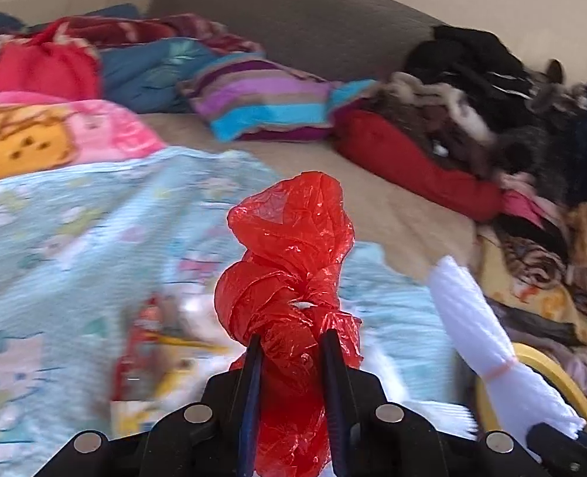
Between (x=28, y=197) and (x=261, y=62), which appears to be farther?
(x=261, y=62)

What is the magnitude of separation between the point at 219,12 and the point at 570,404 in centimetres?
207.6

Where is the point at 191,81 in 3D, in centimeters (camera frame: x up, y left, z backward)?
(39.1, 24.9, -81.1)

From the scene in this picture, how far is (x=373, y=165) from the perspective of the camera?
3.033 feet

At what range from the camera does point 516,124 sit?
89.6 centimetres

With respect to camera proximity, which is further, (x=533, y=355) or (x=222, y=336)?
(x=533, y=355)

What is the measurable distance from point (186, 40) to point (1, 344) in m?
0.879

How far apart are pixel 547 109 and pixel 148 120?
1158 mm

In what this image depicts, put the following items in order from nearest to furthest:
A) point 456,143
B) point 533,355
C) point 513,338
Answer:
point 533,355 → point 513,338 → point 456,143

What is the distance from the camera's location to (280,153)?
2.661ft

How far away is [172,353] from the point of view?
25.4 cm

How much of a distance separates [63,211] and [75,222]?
30 mm

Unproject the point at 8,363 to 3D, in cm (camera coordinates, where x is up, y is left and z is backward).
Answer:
(-9.4, 22.5, -20.6)

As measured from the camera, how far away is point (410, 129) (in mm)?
931

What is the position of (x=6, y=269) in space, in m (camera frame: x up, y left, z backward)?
(-0.026, 0.284, -0.274)

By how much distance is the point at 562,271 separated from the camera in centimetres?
83.9

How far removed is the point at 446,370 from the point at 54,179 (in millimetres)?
563

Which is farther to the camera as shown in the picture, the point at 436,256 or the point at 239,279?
the point at 436,256

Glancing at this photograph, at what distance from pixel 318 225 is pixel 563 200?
3.268 ft

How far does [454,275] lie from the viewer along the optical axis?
0.674ft

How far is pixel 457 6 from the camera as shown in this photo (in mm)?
1371

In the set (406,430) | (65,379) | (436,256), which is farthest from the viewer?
(436,256)

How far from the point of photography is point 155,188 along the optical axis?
1.524 feet
